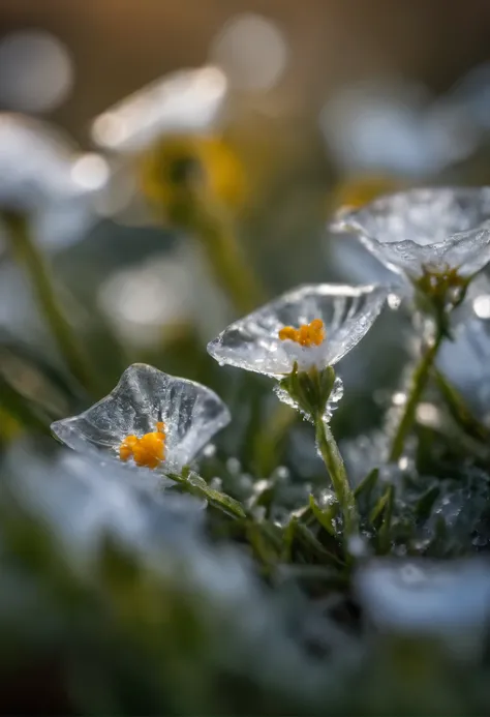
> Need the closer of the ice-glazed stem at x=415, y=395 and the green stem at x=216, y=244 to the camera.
The ice-glazed stem.
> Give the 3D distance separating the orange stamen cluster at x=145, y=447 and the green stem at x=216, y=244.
7.0 centimeters.
